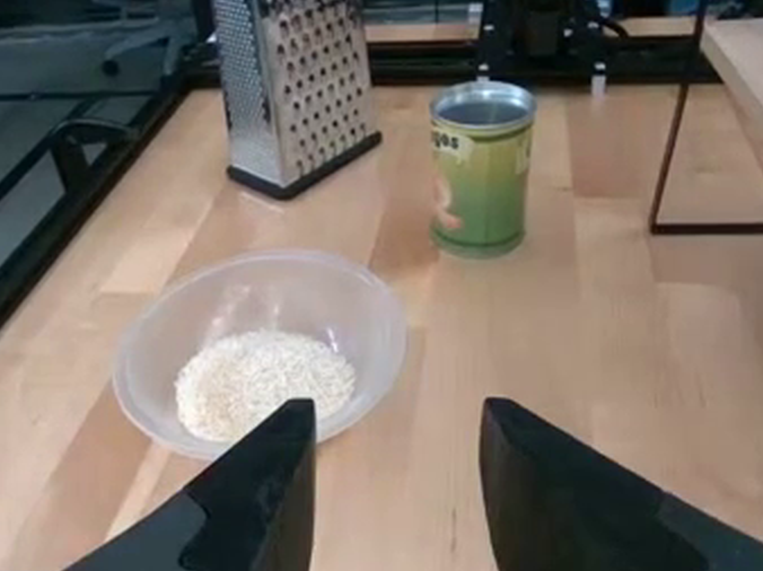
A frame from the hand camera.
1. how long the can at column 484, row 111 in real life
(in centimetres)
11.7 cm.
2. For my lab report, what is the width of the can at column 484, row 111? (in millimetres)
58 mm.
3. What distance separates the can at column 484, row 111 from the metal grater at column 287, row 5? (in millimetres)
165 mm.
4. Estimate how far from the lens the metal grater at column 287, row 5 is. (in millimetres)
526 mm.
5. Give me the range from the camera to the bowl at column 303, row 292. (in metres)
0.451 m.
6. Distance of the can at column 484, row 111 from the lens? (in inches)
19.0 in.
